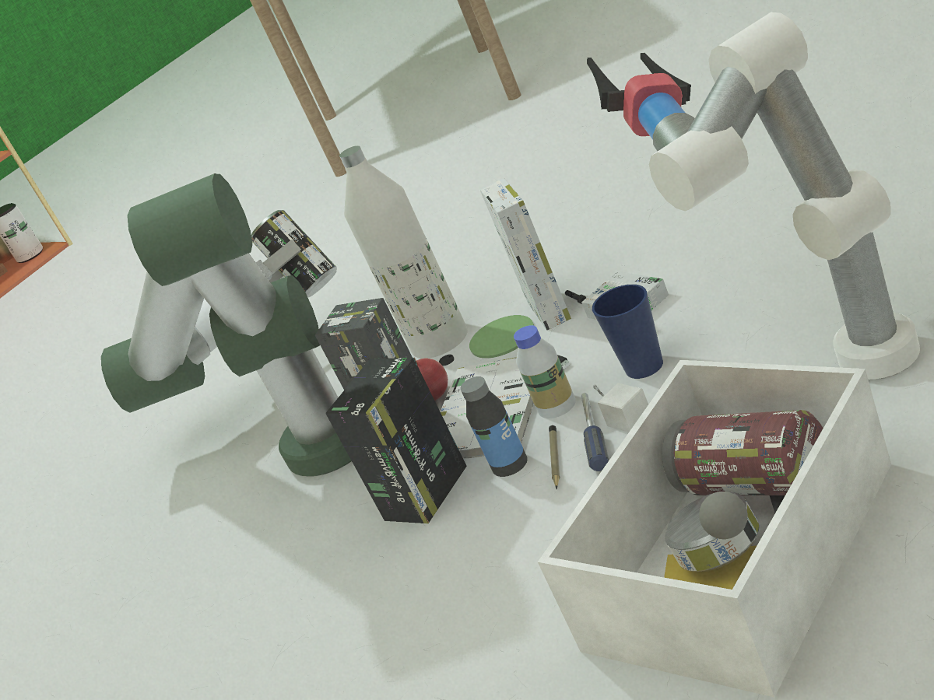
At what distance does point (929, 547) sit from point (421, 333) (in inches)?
31.75

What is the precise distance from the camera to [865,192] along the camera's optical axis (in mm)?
1271

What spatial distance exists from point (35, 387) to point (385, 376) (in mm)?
1046

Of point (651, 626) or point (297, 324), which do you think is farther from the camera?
point (297, 324)

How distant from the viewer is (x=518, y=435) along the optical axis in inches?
59.60

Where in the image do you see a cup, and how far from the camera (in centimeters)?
(630,329), 148.4 centimeters

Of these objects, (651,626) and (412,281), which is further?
(412,281)

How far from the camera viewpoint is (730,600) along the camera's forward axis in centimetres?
101.2

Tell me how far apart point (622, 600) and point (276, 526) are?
0.599m

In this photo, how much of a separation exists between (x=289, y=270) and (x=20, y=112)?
2129 millimetres

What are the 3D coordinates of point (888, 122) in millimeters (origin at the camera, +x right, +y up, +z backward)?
(614, 332, -1829)

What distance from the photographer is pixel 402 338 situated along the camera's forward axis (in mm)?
1574

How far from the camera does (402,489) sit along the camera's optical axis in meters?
1.432

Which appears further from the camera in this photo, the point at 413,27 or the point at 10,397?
the point at 413,27

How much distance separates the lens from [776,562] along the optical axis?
1.057 meters

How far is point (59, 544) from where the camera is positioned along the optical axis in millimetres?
1737

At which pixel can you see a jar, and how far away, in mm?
(739,452), 1188 mm

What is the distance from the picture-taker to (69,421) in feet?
6.743

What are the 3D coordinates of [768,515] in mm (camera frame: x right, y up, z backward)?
(299, -164, -1244)
